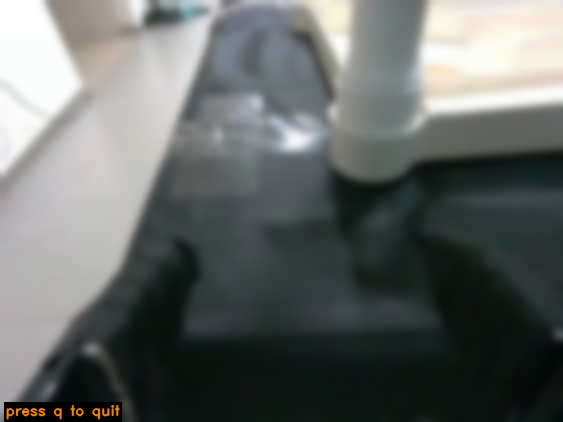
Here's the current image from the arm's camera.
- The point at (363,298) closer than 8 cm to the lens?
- No
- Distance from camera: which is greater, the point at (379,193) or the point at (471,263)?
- The point at (379,193)
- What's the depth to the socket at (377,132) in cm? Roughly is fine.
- 20 cm
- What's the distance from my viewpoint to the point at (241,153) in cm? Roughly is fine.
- 26 cm
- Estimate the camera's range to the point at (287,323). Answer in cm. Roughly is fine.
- 15 cm
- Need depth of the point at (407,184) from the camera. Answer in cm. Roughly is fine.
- 22 cm
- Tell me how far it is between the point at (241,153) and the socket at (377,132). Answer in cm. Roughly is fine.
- 10 cm
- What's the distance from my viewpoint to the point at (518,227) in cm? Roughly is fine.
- 19 cm
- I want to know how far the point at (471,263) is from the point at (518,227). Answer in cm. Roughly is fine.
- 13 cm
